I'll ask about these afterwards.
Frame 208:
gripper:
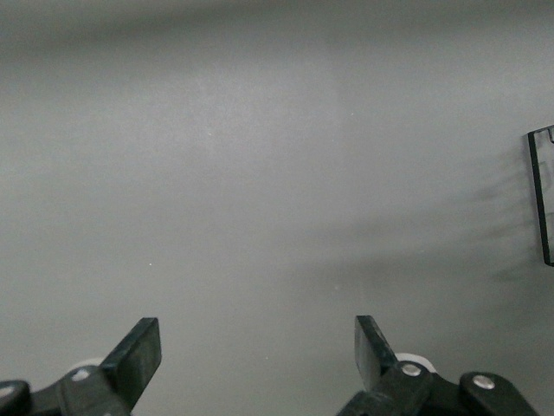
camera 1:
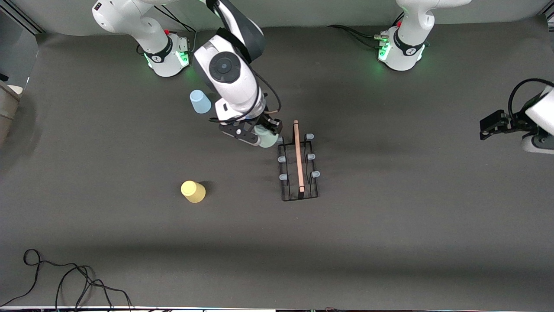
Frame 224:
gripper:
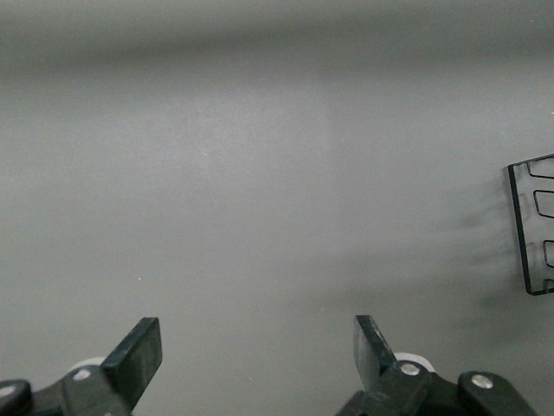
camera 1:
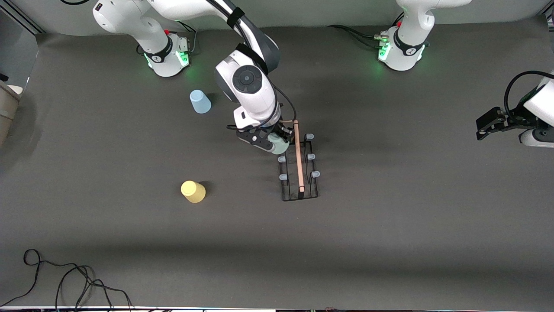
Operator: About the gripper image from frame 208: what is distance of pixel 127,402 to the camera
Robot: The distance between the camera and pixel 127,402 comes out to 0.126 meters.
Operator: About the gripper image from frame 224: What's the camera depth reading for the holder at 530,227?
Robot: The holder at 530,227 sits 0.563 meters from the camera.
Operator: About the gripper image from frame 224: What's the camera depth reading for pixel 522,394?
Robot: The camera is separated from pixel 522,394 by 0.586 meters.
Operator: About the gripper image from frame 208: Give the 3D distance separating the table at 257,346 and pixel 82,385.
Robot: distance from the table at 257,346 to pixel 82,385 is roughly 0.536 meters
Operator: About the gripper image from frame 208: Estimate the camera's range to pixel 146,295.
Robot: Pixel 146,295 sits 0.596 meters from the camera.
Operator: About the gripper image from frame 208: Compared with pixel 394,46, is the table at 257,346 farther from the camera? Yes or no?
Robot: yes
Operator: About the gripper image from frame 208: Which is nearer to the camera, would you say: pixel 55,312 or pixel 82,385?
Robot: Of pixel 55,312 and pixel 82,385, nearest the camera position is pixel 82,385.
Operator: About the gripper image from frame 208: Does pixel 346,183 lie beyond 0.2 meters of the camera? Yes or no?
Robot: yes
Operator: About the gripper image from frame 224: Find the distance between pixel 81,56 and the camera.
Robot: The estimated depth of pixel 81,56 from the camera is 0.564 meters.
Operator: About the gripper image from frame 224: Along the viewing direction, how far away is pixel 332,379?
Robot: Pixel 332,379 lies at roughly 0.596 meters from the camera.
